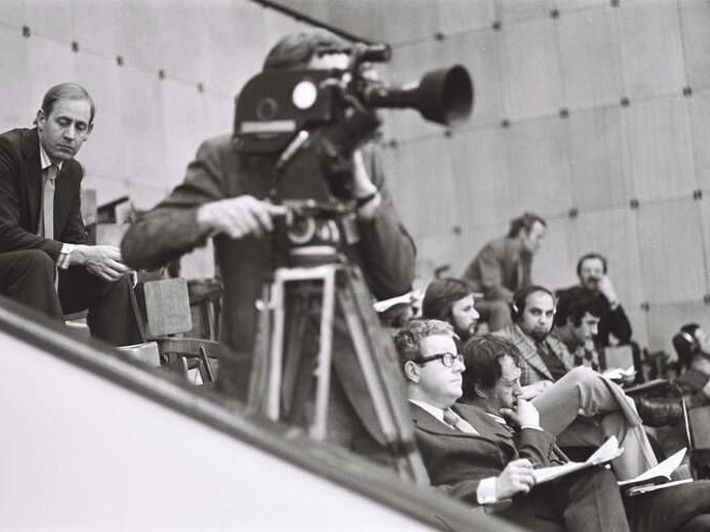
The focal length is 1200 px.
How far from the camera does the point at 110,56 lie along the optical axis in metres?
7.15

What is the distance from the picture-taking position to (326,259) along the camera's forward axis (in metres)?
2.13

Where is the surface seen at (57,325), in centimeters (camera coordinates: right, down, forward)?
(-56, 11, 227)

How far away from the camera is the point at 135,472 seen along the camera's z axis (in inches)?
84.8

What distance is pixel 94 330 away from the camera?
141 inches

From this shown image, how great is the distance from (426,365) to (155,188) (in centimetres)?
434

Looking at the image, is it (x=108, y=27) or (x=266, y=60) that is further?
(x=108, y=27)

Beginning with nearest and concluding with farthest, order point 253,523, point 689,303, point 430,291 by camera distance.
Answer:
point 253,523
point 430,291
point 689,303

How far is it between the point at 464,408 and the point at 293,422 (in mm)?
1444

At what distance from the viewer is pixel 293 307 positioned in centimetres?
215

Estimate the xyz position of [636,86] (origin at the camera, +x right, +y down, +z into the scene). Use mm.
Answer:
(2005, -1276, 8548)

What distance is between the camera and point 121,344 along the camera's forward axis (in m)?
3.62

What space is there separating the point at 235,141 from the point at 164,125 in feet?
18.0

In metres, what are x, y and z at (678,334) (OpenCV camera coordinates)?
(2.10, 0.44, 7.81)

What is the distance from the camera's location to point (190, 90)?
308 inches

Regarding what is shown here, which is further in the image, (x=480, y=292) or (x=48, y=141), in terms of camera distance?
(x=480, y=292)

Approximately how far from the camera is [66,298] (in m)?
3.49

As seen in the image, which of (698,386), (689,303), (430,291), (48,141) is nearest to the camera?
(48,141)

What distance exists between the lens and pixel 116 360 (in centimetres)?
217

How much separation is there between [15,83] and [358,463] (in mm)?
4871

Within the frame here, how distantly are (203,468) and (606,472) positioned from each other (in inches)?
63.6

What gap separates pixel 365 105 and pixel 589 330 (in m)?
3.47

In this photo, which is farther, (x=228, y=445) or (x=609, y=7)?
(x=609, y=7)
